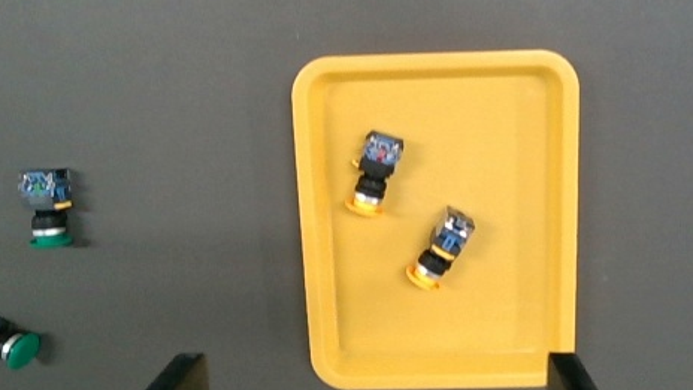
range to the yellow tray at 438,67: 535 mm
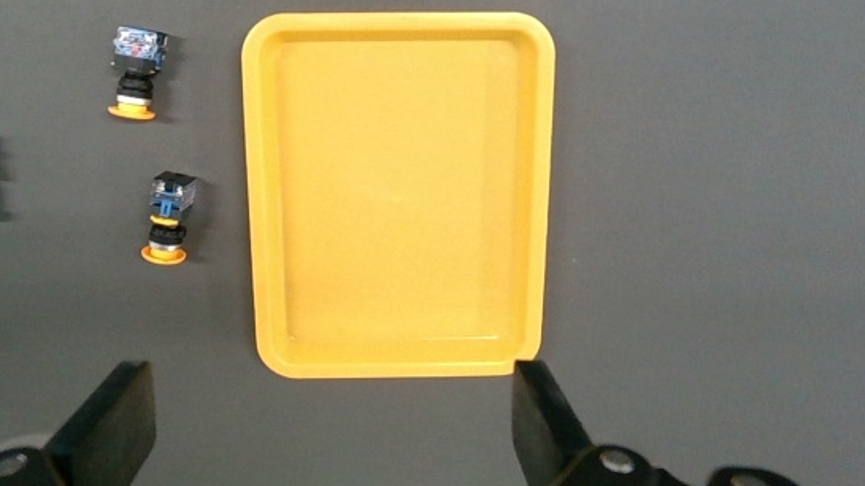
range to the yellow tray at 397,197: 569 mm
